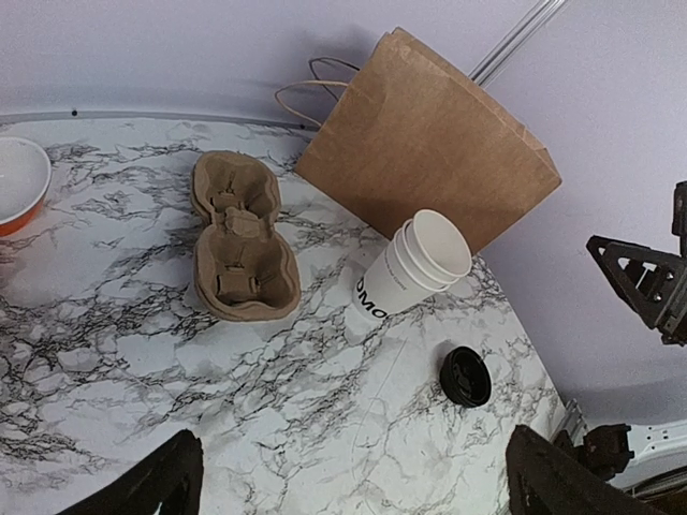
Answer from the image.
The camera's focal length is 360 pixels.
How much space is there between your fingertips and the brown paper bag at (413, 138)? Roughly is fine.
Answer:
44 centimeters
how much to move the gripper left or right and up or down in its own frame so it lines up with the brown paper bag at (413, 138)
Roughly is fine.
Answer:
right: 8 centimeters, up: 5 centimeters
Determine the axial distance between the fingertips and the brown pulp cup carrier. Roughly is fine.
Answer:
29 centimeters
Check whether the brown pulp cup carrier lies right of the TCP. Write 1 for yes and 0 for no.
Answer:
0
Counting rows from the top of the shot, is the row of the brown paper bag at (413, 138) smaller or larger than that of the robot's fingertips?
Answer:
smaller
